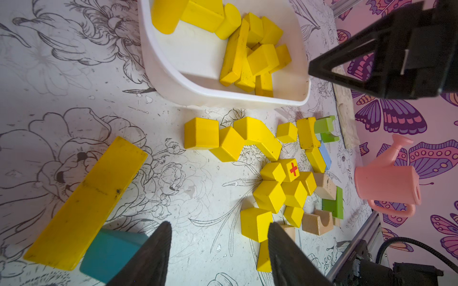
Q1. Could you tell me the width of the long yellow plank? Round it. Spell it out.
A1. Three centimetres.

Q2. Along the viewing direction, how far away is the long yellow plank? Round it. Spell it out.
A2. Twelve centimetres.

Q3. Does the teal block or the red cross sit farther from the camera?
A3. The red cross.

